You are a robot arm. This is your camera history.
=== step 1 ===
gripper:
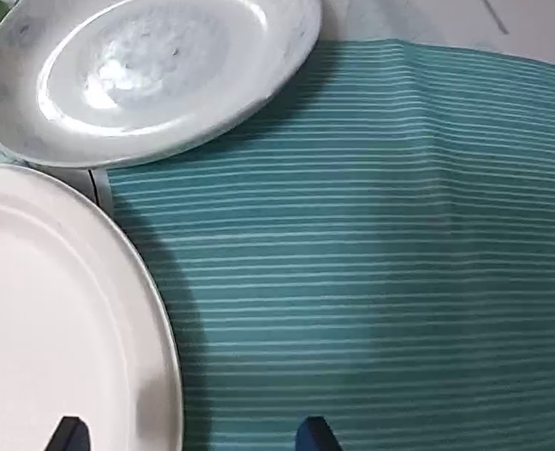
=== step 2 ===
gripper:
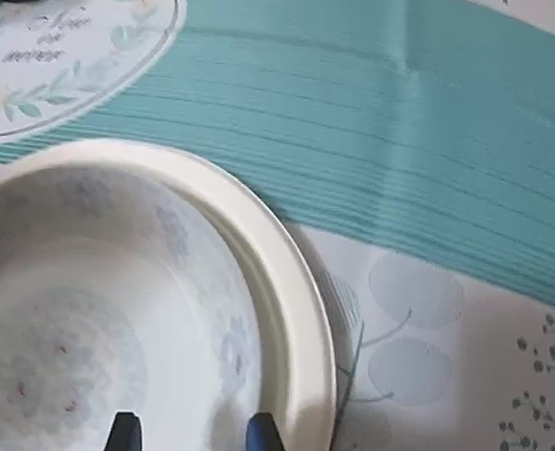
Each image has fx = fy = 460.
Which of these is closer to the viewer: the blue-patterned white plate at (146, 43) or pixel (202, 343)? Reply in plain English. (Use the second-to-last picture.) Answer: Of the blue-patterned white plate at (146, 43) and pixel (202, 343), the lower depth value goes to pixel (202, 343).
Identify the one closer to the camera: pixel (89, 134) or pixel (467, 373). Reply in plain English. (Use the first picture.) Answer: In the depth comparison of pixel (89, 134) and pixel (467, 373), the closer one is pixel (467, 373).
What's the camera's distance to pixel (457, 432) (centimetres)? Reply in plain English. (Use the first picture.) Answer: In camera coordinates, pixel (457, 432) has a depth of 14.9 centimetres.
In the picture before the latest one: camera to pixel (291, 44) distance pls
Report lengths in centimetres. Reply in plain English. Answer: Looking through the camera, pixel (291, 44) is about 20.6 centimetres away.
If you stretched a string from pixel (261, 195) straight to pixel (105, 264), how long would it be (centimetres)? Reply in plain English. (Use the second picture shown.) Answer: Straight-line distance, pixel (261, 195) to pixel (105, 264): 7.7 centimetres.
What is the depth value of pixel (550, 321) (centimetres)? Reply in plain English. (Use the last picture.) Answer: The z-distance from the camera to pixel (550, 321) is 17.8 centimetres.
